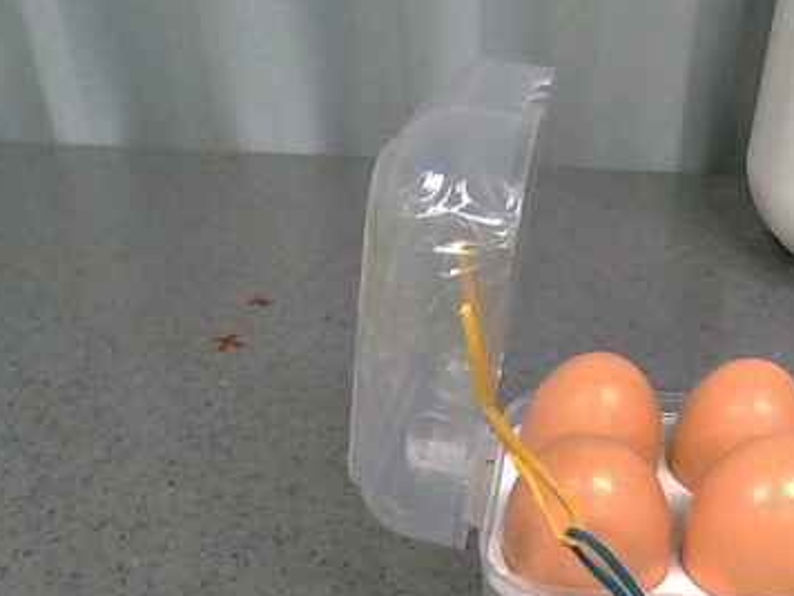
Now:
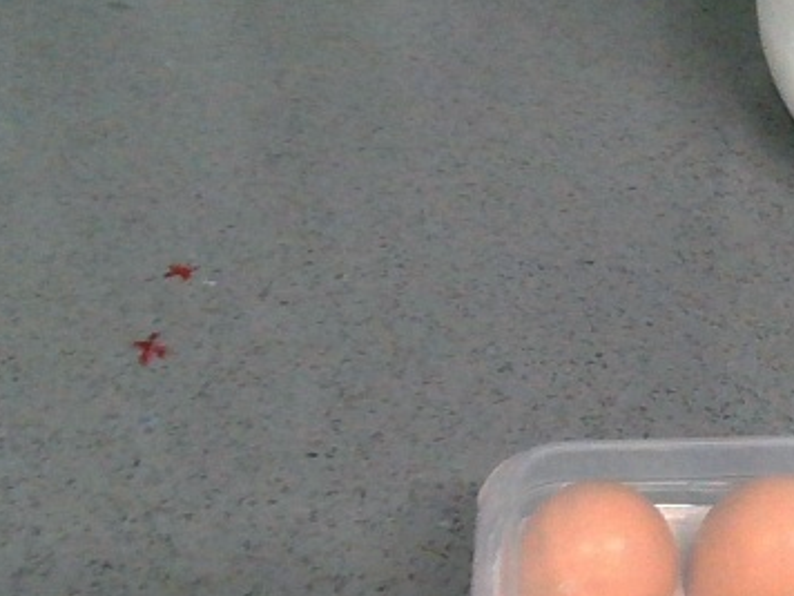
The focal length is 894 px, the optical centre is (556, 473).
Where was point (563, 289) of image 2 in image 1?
[578, 330]
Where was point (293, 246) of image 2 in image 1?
[355, 294]
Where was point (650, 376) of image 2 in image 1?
hidden
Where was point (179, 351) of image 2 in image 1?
[253, 345]
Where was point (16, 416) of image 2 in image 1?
[112, 373]
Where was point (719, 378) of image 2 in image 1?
hidden
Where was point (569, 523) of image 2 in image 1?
[573, 370]
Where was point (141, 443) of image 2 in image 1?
[215, 394]
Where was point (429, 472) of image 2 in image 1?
hidden
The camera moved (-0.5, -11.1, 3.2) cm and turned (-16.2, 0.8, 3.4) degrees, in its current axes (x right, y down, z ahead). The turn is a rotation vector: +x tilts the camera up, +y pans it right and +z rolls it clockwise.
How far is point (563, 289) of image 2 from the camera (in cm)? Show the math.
In image 1: (578, 330)
Lens distortion: small
Corrected for the turn = (578, 330) rotated by (16.2, -0.8, -3.4) degrees = (550, 50)
Disparity in y = 50 - 289 = -239 px
Pixels from centre = 50 - 473 = -423 px
Depth = (focal length × move down - pixels from centre × move ahead) / disparity = (894 × (-11.1) - (-423) × 3.2) / (-239) = (-9923.4 - (-1353.6)) / (-239) = -8569.8 / (-239) = 35.9 cm
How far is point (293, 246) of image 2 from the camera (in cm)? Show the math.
In image 1: (355, 294)
Lens distortion: small
Corrected for the turn = (355, 294) rotated by (16.2, -0.8, -3.4) degrees = (301, 21)
Disparity in y = 21 - 246 = -225 px
Pixels from centre = 21 - 473 = -452 px
Depth = (focal length × move down - pixels from centre × move ahead) / disparity = (894 × (-11.1) - (-452) × 3.2) / (-225) = (-9923.4 - (-1446.4)) / (-225) = -8477 / (-225) = 37.7 cm
